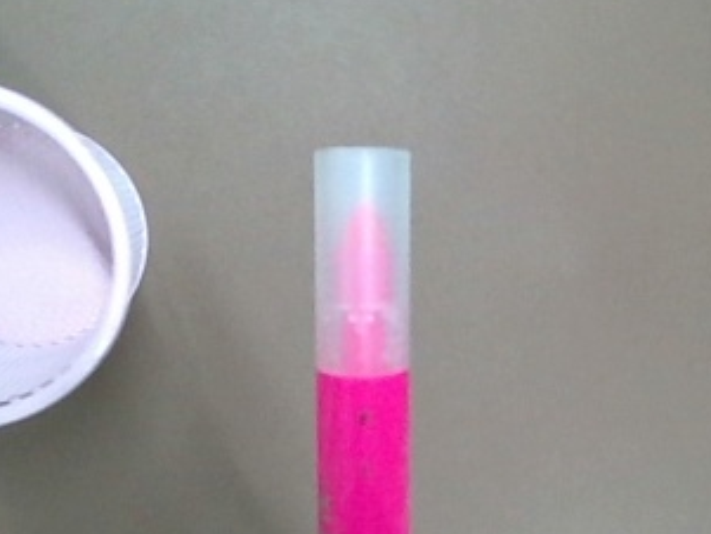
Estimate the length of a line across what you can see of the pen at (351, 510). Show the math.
True size ≈ 1.5 cm
Opposite edges: (320, 511), (409, 510)
Size in the image = sqrt((409 - 320)^2 + (511 - 510)^2) = 89 px
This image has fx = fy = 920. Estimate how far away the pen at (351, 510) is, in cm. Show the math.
Depth = focal length * true size / size in the image = 920 * 1.5 / 89 = 15.5 cm
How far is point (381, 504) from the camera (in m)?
0.147
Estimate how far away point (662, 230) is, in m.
0.380
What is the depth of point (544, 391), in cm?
37.7
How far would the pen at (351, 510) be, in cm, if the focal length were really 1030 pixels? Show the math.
Depth = focal length * true size / size in the image = 1030 * 1.5 / 89 = 17.4 cm
